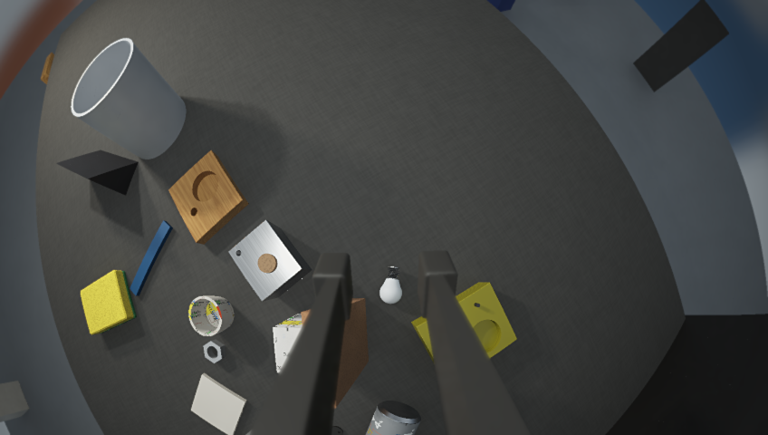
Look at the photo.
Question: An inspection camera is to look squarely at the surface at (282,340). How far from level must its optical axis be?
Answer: 90°.

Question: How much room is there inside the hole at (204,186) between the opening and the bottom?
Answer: 14 mm.

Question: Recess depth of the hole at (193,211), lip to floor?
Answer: 14 mm.

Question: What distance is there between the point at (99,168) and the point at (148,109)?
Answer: 138 mm.

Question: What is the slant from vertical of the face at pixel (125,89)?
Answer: 0°.

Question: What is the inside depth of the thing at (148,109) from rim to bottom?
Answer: 148 mm.

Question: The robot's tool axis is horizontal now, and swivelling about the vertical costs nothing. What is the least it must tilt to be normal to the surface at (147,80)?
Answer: 0°.

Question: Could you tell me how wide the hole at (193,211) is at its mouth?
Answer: 11 mm.

